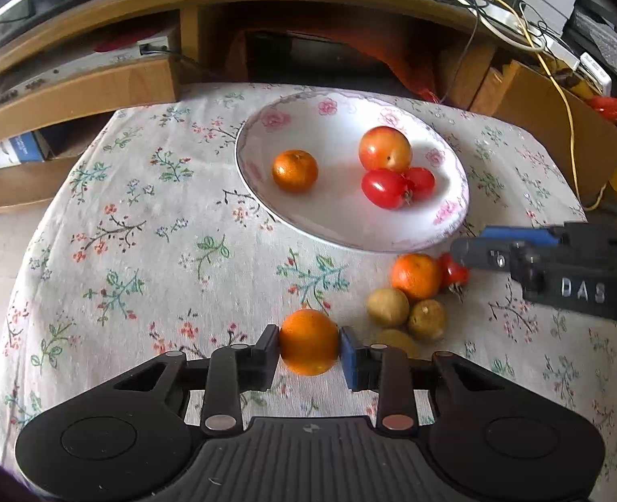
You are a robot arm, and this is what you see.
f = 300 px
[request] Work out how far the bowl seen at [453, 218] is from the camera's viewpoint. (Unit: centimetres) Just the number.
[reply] 19.7
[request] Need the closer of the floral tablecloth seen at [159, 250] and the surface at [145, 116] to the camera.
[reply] floral tablecloth seen at [159, 250]
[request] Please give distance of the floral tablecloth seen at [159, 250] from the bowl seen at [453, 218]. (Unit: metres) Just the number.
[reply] 0.206
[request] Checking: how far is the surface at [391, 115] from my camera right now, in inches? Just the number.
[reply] 10.4
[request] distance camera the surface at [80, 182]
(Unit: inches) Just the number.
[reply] 8.2
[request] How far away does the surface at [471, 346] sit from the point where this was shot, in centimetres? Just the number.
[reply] 18.1
